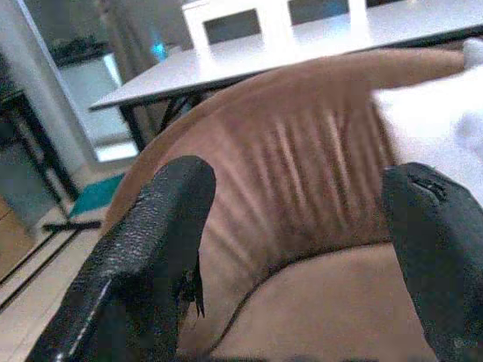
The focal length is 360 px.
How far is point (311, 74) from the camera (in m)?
0.737
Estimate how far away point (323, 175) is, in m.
0.697
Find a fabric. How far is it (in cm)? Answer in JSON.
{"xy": [293, 142], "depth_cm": 69.9}
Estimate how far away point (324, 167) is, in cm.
69.7
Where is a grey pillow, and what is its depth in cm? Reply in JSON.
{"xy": [480, 52], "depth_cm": 52.5}
